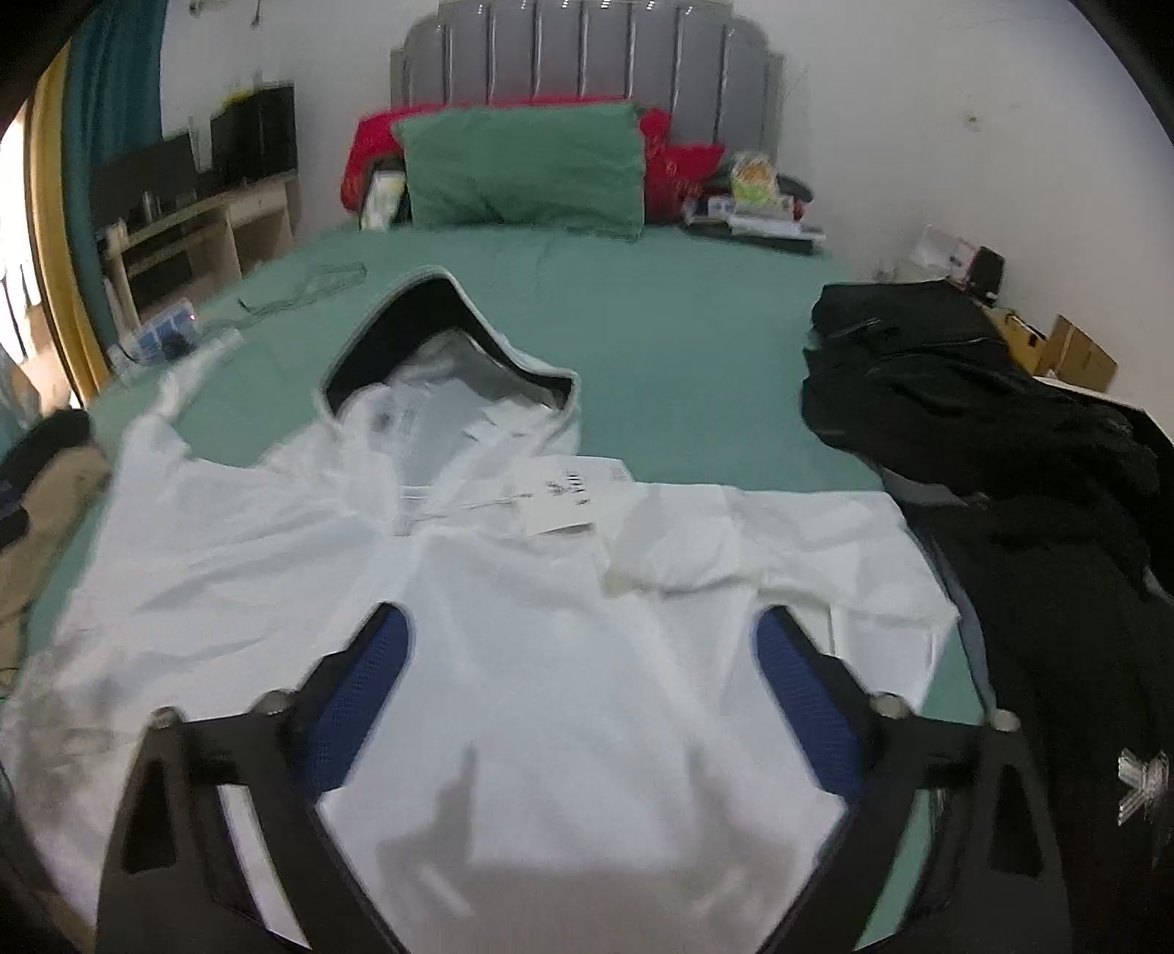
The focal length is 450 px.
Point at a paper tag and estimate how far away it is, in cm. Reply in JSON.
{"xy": [556, 492], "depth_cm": 29.0}
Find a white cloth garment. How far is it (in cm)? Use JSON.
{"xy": [580, 766], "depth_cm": 17.6}
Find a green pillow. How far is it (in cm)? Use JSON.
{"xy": [569, 166], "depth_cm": 82.2}
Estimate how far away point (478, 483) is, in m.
0.296
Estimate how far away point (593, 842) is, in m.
0.151
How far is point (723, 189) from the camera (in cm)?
97.4
